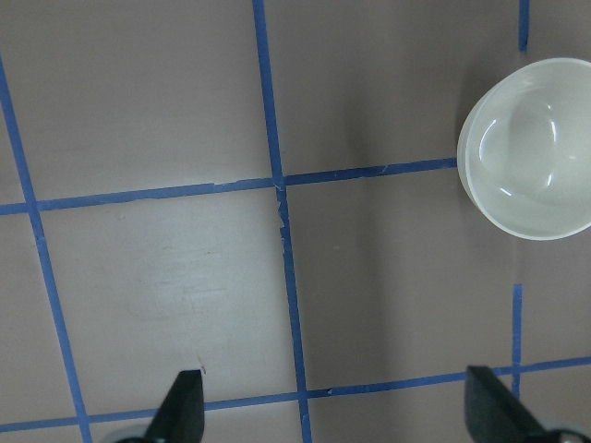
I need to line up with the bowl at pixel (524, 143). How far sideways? 0.210 meters right
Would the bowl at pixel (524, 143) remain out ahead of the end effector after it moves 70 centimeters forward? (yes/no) no
